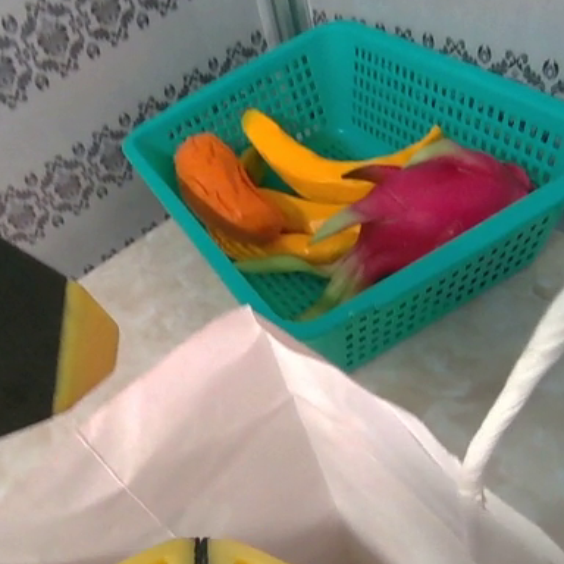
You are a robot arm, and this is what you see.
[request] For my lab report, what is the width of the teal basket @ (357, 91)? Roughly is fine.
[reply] Close to 26 cm.
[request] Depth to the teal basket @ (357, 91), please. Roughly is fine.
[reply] The teal basket @ (357, 91) sits about 59 cm away.
